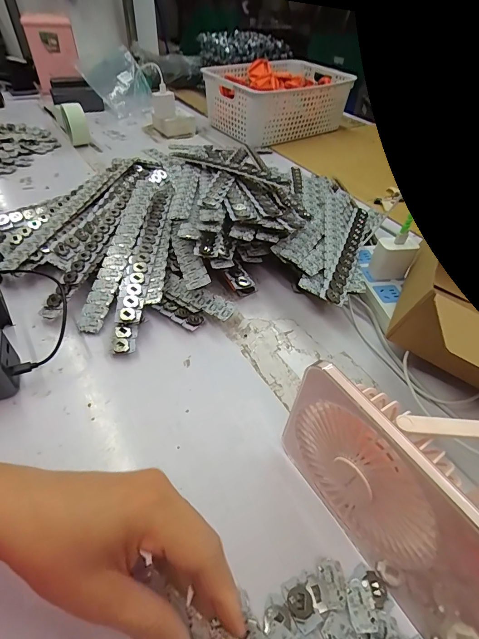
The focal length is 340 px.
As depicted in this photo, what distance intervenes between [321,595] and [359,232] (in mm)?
441

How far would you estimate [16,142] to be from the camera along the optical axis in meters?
0.765

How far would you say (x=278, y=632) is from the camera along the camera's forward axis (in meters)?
0.228

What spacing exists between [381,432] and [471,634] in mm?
153

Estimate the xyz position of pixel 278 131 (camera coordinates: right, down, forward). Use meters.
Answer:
(0.096, -0.459, 0.837)

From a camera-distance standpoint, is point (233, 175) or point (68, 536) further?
point (233, 175)

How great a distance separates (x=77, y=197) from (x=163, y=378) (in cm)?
34.6

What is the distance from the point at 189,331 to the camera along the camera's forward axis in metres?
0.416

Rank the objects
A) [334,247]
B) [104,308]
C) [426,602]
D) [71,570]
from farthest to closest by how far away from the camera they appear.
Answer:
[334,247] > [104,308] > [426,602] > [71,570]

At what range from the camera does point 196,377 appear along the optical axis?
378 mm

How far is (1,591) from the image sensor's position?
233 mm

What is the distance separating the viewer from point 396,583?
254 mm

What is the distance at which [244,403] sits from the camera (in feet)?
1.183

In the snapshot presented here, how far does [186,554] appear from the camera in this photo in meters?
0.179

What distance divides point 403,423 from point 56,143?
0.930 metres

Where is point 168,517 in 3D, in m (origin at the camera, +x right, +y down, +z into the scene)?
(-0.038, 0.106, 0.184)

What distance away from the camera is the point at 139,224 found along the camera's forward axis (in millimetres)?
479

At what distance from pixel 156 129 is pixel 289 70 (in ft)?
1.323

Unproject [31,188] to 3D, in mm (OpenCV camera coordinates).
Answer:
(-402, -252, 661)

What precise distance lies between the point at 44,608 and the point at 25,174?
736mm

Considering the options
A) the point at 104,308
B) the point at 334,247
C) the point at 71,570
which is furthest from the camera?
the point at 334,247

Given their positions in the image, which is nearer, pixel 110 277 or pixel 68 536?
pixel 68 536

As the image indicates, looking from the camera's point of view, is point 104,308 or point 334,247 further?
point 334,247
